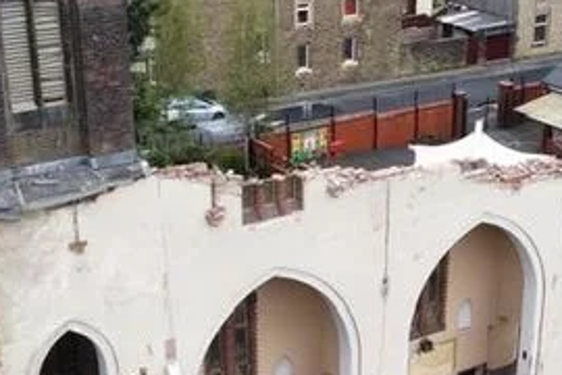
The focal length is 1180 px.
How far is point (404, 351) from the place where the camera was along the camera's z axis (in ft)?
74.8

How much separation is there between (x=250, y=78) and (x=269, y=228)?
2329cm

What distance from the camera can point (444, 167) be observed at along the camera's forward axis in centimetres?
2196

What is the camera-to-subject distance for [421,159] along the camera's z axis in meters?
30.7

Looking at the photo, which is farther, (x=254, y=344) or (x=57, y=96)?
(x=254, y=344)

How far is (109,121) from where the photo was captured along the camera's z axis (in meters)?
19.3

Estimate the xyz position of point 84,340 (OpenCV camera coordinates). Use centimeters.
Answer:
(-359, 281, 2193)

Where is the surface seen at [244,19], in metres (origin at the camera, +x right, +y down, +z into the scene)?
(-1.30, -6.11, 43.92)

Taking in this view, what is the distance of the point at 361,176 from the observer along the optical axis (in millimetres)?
20962

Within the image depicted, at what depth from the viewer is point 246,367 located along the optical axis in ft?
74.1

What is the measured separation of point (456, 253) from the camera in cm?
2422

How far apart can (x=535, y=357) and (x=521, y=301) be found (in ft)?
4.09

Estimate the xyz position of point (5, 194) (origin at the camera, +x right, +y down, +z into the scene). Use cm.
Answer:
(-414, 12, 1832)

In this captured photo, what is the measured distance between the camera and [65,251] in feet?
60.5

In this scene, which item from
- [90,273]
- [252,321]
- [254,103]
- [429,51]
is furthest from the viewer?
[429,51]

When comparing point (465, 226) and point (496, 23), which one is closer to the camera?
point (465, 226)

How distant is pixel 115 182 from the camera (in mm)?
18696

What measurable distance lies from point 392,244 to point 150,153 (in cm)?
1136

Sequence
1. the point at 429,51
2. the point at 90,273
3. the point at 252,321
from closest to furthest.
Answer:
the point at 90,273 < the point at 252,321 < the point at 429,51

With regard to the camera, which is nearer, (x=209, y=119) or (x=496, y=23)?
(x=209, y=119)

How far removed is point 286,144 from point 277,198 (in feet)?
75.4

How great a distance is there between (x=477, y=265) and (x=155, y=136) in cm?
1155

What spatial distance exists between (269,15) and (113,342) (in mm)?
29443
